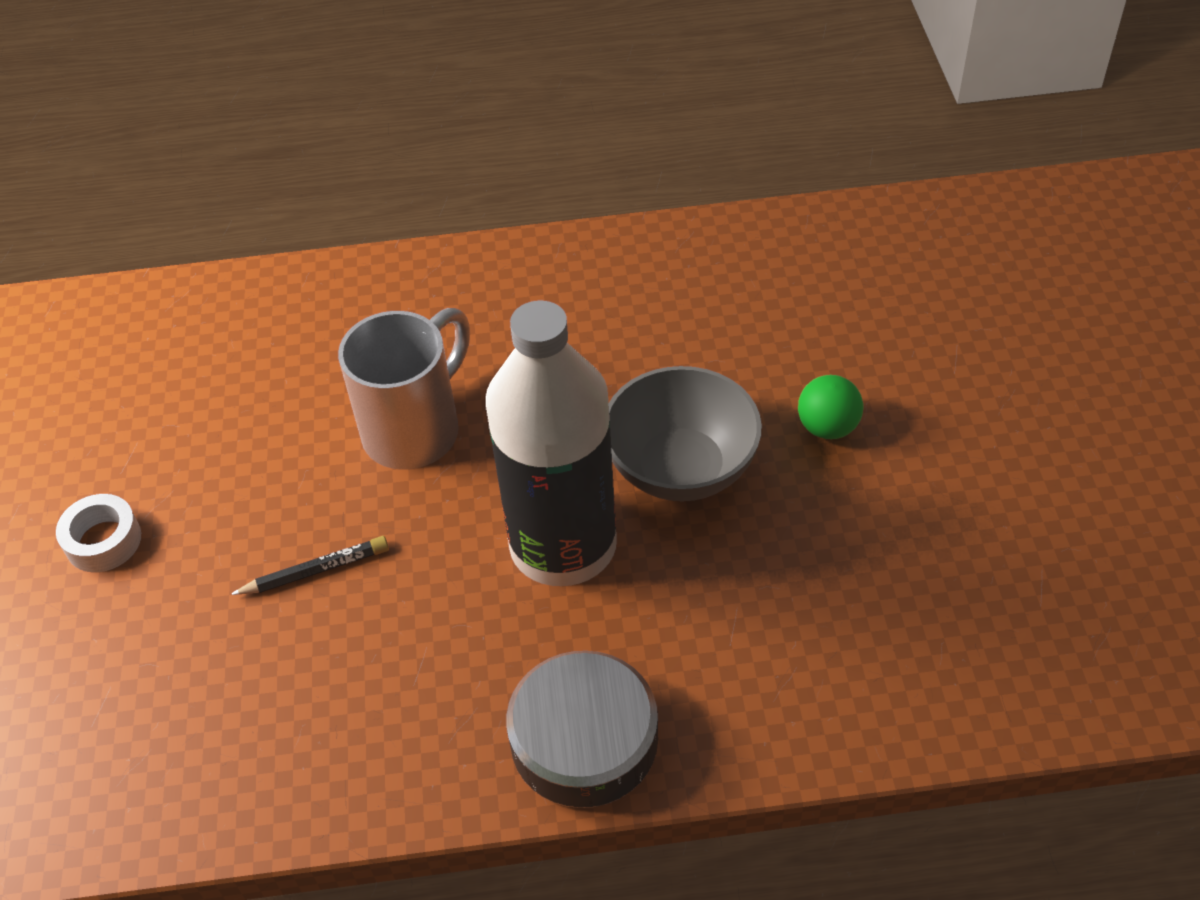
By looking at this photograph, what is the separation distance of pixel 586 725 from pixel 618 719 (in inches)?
0.71

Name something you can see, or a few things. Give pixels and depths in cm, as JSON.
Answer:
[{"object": "ball", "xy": [830, 407], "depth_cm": 92.3}]

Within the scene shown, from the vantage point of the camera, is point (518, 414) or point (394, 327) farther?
point (394, 327)

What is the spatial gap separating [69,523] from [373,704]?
24.1cm

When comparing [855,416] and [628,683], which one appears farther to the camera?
[855,416]

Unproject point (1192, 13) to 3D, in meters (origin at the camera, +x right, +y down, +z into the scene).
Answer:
(0.968, -0.713, 2.327)

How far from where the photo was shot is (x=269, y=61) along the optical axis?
235.4 centimetres

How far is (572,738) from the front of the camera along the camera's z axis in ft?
2.578

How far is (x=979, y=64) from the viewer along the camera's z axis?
214.9 cm

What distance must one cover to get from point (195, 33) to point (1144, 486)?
1.959m

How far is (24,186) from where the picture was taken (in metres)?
2.182

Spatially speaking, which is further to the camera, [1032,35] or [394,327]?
[1032,35]

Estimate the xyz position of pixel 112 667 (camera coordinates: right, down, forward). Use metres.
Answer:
(-0.297, 0.133, 0.868)

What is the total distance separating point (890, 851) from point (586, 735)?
786 millimetres

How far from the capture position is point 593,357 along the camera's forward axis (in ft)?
3.313

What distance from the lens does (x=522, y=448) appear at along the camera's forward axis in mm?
787

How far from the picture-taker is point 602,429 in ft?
2.625

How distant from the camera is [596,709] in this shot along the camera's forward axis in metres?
0.796
